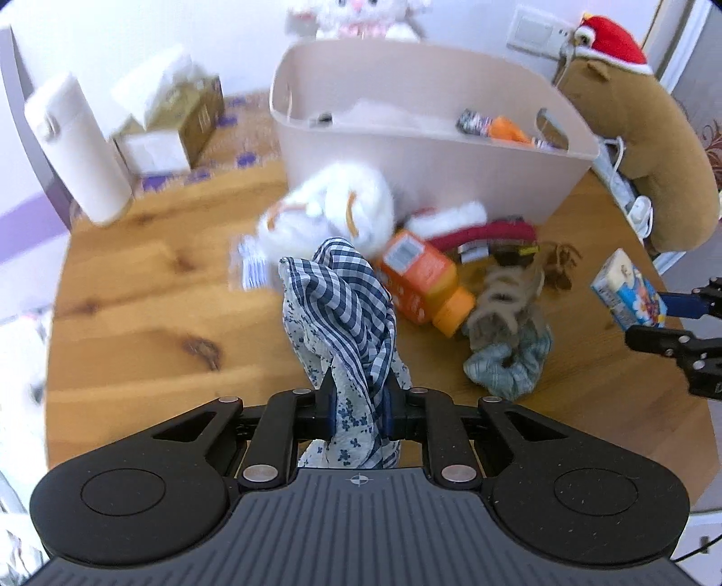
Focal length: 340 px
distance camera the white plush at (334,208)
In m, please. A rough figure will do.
Roughly 0.22 metres.

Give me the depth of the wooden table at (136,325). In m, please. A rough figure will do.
Roughly 0.26 metres.

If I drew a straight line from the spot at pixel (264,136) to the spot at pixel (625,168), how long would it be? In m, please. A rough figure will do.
Roughly 0.60 metres.

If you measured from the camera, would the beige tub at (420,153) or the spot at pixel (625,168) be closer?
The beige tub at (420,153).

